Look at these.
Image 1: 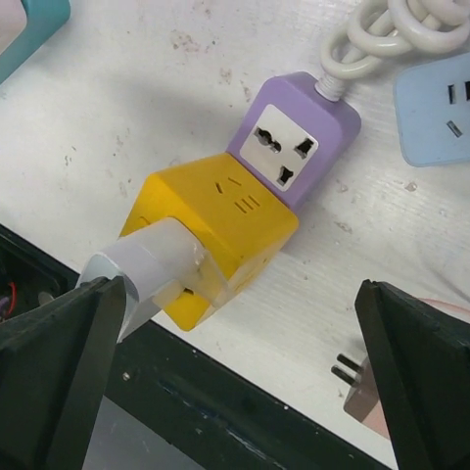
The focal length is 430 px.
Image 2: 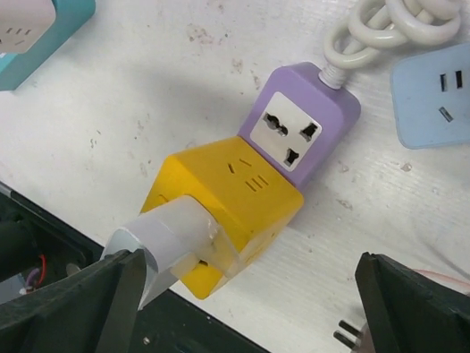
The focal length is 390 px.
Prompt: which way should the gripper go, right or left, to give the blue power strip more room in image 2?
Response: left

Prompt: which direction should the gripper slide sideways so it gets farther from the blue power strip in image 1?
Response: left

